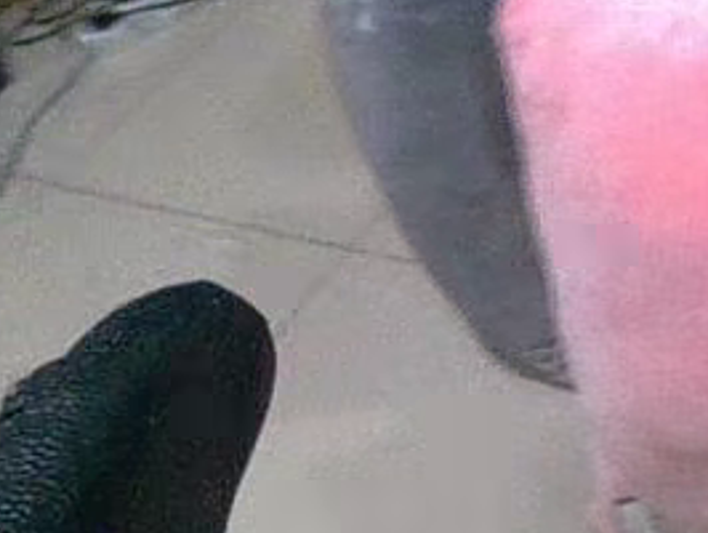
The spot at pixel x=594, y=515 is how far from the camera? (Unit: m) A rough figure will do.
0.69 m, roughly.
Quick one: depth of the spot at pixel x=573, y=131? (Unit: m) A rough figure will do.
That's 0.50 m.
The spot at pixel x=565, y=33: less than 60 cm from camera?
yep
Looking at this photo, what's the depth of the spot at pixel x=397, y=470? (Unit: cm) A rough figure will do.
Its depth is about 83 cm.
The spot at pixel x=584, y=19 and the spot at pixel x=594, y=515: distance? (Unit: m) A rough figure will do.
That's roughly 0.35 m.
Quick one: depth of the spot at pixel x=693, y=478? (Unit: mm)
I'd estimate 529 mm.
